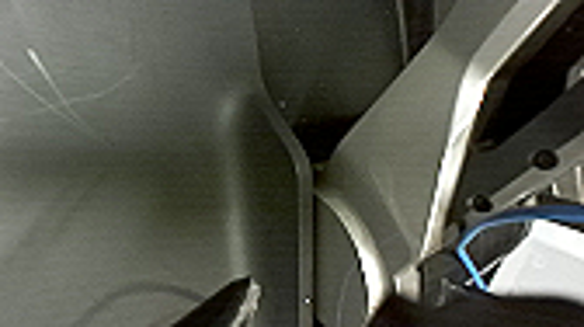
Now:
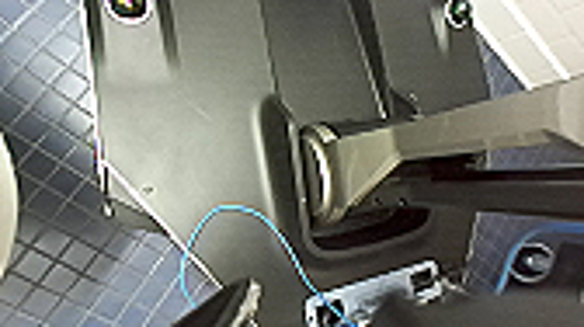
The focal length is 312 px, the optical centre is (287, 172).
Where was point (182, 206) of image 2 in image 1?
out of view
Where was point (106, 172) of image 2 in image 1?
out of view
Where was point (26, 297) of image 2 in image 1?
out of view
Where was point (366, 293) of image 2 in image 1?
out of view
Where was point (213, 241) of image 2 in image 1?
out of view
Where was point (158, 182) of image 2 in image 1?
out of view
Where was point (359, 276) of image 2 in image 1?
out of view
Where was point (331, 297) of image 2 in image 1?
out of view
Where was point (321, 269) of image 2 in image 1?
out of view
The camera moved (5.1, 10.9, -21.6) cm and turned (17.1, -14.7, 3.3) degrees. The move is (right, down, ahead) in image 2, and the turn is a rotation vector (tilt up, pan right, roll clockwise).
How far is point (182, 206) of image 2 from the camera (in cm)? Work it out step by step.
Match in image 1: out of view, so can't triangulate
Depth by eye ~ 37.2 cm
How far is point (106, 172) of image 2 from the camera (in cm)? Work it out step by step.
Match in image 1: out of view, so can't triangulate
Depth by eye ~ 35.8 cm
